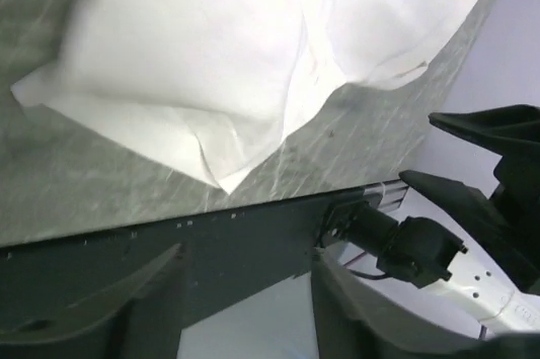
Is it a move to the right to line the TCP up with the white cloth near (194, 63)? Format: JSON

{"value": false}

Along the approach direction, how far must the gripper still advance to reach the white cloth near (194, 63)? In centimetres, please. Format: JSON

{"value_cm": 11.4}

